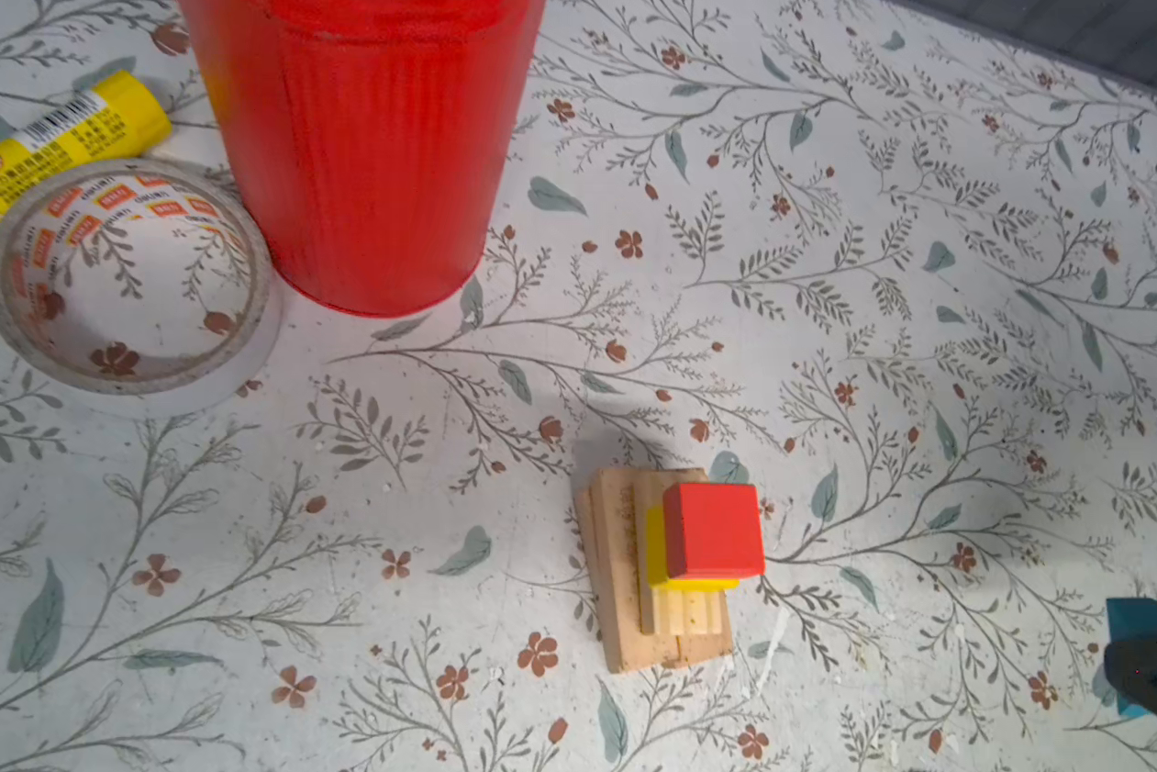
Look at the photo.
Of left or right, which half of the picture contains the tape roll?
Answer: left
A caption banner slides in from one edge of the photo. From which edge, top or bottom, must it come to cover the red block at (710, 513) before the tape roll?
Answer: bottom
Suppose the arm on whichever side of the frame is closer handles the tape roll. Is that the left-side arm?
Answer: yes
